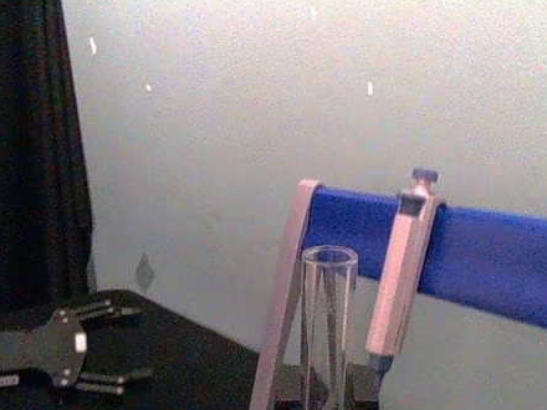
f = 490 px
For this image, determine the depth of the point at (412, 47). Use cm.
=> ~46.7 cm
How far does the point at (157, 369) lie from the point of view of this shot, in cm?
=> ~64.0 cm
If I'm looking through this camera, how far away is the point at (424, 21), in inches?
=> ~17.9 in
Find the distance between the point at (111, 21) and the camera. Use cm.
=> ~85.8 cm
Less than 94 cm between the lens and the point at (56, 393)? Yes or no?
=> yes
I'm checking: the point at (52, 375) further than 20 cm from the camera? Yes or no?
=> yes
